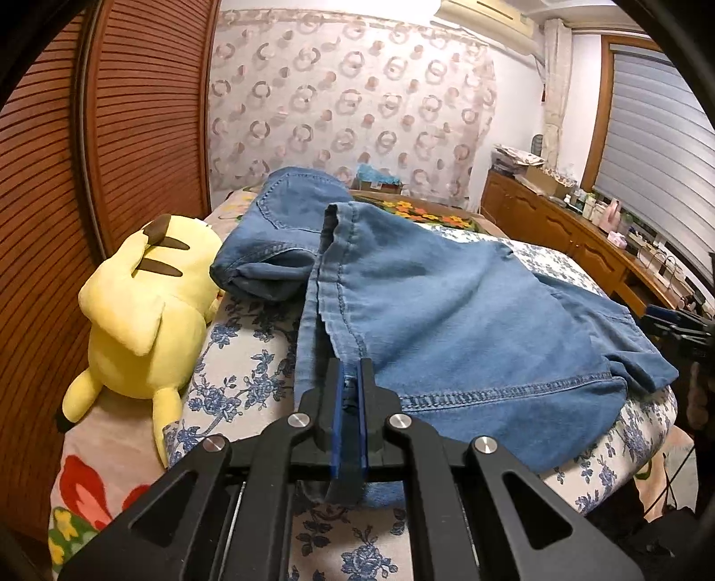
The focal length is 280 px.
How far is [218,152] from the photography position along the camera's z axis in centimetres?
167.3

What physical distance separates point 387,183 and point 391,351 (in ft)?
6.250

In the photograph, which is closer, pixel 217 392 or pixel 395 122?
pixel 217 392

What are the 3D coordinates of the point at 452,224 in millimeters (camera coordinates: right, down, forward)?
(503, -383, 1286)

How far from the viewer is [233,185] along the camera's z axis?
6.067 ft

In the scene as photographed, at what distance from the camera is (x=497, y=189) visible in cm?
191.3

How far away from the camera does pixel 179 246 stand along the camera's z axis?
17.24 inches

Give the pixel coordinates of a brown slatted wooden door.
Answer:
[134, 112]

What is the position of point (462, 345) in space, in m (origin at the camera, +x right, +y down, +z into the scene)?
(0.079, 0.032, 0.185)

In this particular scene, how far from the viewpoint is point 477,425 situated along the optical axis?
0.137 m

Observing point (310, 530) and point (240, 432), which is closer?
point (310, 530)

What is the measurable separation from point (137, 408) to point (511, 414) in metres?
0.494

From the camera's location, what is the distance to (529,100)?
1520mm

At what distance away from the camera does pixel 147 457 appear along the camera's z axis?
27.2 cm

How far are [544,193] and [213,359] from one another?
6.756ft

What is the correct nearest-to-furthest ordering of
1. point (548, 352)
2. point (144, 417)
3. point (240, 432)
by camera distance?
point (240, 432)
point (548, 352)
point (144, 417)

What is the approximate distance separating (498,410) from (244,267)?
209 millimetres

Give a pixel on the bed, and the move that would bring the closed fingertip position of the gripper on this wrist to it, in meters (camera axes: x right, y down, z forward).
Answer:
[250, 371], offset (-0.073, 0.017, 0.061)

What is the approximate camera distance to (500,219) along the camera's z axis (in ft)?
6.302
